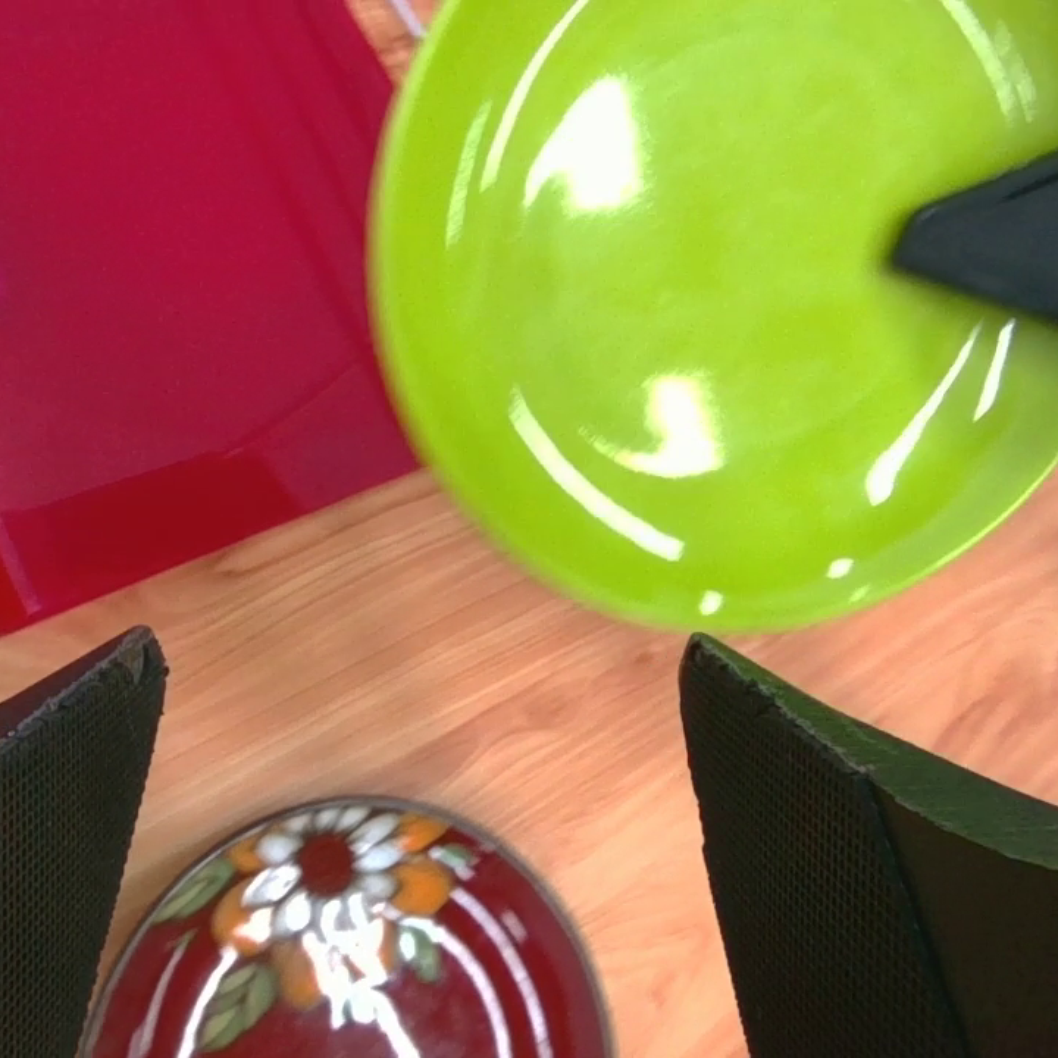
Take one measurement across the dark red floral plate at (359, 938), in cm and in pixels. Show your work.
Real span ≈ 13.5 cm
Edge pixels: (140, 927), (572, 927)
Span in pixels = 572 - 140 = 432 px
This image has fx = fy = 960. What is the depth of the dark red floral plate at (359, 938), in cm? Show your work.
Depth = focal length × real span / span in pixels = 960 × 13.5 / 432 = 30.0 cm
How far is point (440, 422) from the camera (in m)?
0.180
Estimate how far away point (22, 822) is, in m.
0.098
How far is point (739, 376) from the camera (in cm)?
19.4
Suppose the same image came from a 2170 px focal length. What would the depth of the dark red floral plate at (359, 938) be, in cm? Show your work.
Depth = focal length × real span / span in pixels = 2170 × 13.5 / 432 = 67.8 cm
